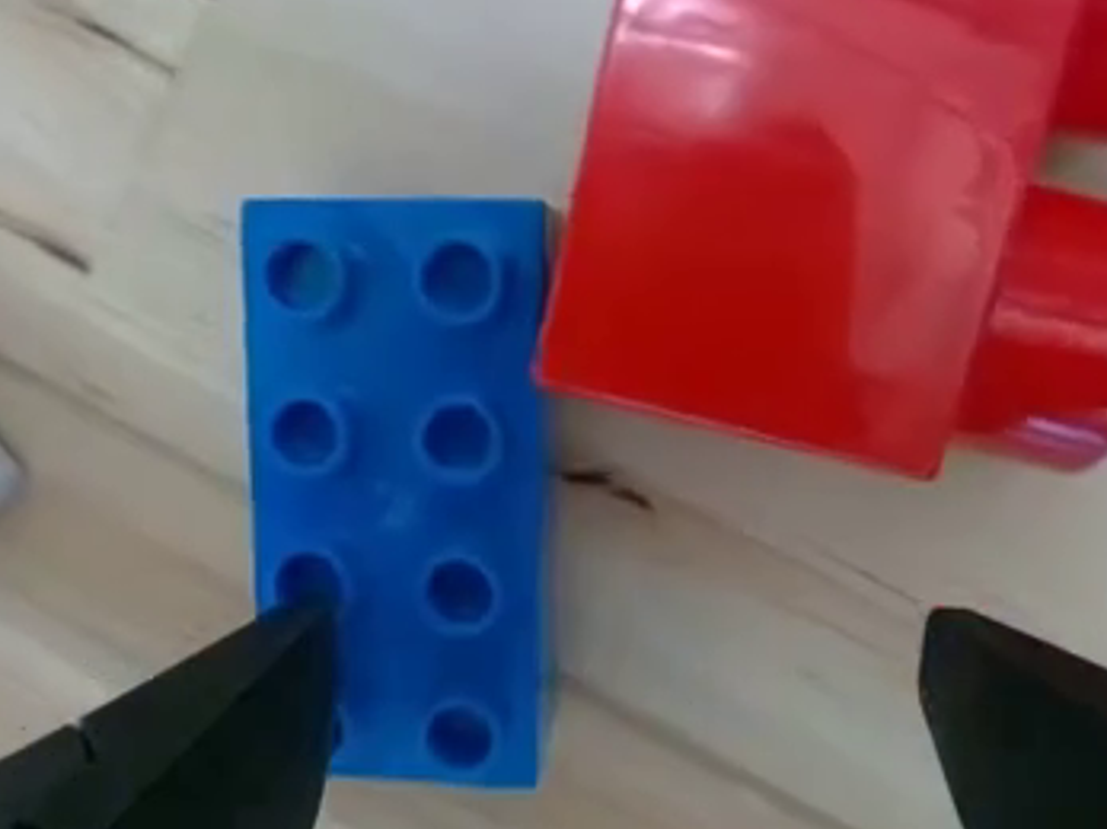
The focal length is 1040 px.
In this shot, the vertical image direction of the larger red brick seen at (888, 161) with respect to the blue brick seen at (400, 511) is up.
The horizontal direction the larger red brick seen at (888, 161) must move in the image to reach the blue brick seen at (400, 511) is left.
